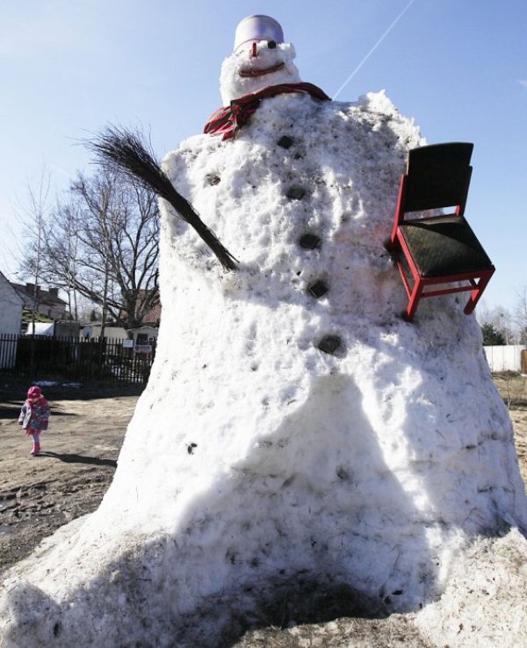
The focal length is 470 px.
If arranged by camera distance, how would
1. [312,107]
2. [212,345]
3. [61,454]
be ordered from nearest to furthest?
[212,345] < [312,107] < [61,454]

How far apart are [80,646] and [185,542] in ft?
2.13

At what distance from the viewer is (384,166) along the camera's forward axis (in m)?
3.41

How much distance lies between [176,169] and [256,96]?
862 mm

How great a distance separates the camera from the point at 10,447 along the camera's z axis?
767 centimetres

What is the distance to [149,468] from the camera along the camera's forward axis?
291 centimetres

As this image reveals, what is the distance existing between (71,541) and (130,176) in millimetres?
2535

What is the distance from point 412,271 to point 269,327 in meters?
0.95

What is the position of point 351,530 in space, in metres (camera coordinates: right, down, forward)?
(0.50, 1.18, 2.70)

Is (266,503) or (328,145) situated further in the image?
(328,145)

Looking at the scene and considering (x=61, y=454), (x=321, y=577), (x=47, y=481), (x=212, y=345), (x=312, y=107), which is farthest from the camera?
(x=61, y=454)

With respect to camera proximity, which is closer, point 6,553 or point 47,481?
point 6,553

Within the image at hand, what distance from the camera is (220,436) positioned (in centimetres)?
279

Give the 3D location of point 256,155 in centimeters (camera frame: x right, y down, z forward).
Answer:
(-5, -127, 357)

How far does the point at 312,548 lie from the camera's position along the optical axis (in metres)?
2.72

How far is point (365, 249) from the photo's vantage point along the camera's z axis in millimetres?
3209

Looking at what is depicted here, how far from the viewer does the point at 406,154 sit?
348 centimetres

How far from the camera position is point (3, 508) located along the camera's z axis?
15.7 ft

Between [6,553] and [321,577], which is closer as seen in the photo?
[321,577]

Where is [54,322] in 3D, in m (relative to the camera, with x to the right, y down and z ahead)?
(-12.75, -0.08, 28.80)

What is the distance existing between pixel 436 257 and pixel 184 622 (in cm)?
239

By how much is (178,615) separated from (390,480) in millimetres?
1316

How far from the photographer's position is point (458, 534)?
2.45 m
